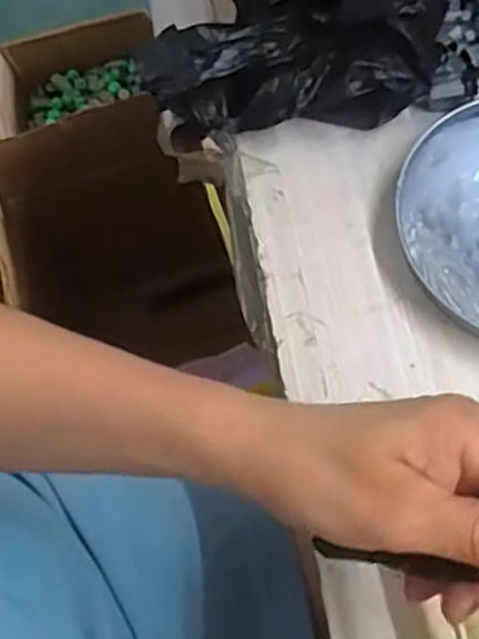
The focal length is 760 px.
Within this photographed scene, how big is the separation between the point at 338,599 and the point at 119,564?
0.513ft

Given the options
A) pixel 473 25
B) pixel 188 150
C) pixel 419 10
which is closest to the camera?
pixel 419 10

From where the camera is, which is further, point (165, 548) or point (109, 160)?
point (109, 160)

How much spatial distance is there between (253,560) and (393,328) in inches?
6.39

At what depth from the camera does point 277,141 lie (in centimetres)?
42.8

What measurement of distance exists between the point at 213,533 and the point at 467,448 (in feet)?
0.806

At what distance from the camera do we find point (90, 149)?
812mm

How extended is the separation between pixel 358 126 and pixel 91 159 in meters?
0.465

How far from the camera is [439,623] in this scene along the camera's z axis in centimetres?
31.3

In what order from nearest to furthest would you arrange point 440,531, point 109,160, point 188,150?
point 440,531 → point 188,150 → point 109,160

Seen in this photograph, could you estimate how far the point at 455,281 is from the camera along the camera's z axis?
1.287ft

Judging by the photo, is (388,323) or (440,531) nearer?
(440,531)

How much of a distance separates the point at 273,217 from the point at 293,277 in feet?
0.123

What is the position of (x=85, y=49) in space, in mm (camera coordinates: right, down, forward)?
(-235, -413, 1157)

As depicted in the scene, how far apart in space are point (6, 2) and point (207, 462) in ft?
4.700

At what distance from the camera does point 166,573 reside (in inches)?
17.65

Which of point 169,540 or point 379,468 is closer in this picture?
point 379,468

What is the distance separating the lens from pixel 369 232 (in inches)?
15.75

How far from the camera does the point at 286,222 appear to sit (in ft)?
1.345

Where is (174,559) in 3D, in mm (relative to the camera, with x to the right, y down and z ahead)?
(-36, 134, 448)

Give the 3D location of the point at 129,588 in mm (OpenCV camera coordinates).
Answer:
(-60, 150, 448)

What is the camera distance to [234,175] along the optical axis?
0.426 metres

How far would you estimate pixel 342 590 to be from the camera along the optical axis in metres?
0.338
